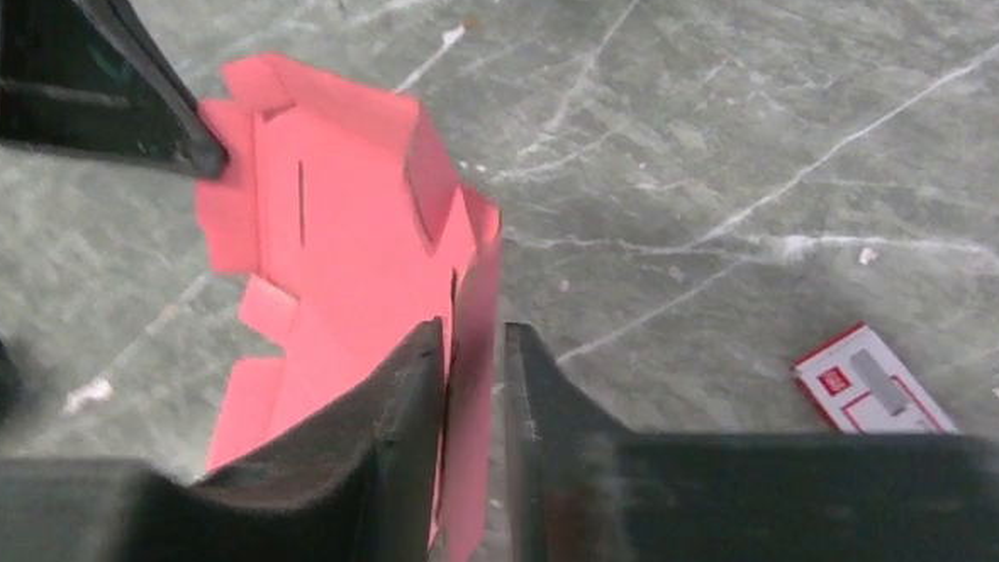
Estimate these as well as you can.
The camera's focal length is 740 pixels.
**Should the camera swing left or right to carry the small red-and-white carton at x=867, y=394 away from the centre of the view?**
left

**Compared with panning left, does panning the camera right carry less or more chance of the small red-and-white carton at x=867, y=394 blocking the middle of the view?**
more

